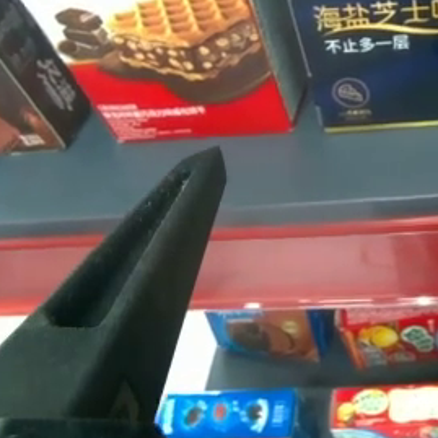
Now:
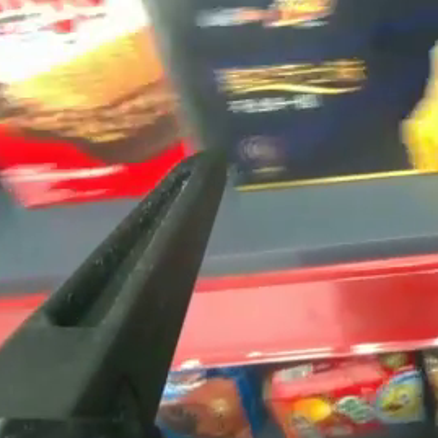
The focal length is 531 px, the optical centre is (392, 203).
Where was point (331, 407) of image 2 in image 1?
[396, 335]
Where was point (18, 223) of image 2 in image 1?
[110, 161]
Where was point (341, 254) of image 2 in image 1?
[435, 206]
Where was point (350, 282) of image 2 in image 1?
out of view
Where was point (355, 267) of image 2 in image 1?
out of view
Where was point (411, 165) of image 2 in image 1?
out of view
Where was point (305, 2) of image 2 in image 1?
out of view
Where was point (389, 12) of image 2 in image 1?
out of view
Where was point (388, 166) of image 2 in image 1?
out of view
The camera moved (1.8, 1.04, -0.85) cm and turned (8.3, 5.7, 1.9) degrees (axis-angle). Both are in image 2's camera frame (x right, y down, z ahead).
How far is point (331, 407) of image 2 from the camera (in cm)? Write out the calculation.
Match in image 1: (396, 335)
Lens distortion: small
With the camera's turn undone = (396, 335) rotated by (-8.3, -5.7, -1.9) degrees = (348, 422)
Parallax in x = 348 - 331 = 17 px
Pixels from centre = 348 - 392 = -44 px
Depth = (focal length * move right - pixels from centre * move ahead) / parallax = (531 * 1.8 - (-44) * (-0.85)) / 17 = (955.8 - 37.4) / 17 = 918.4 / 17 = 54.0 cm
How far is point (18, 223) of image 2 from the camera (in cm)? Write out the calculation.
Match in image 1: (110, 161)
Lens distortion: too large to triangulate
Estimated depth ~ 25.3 cm
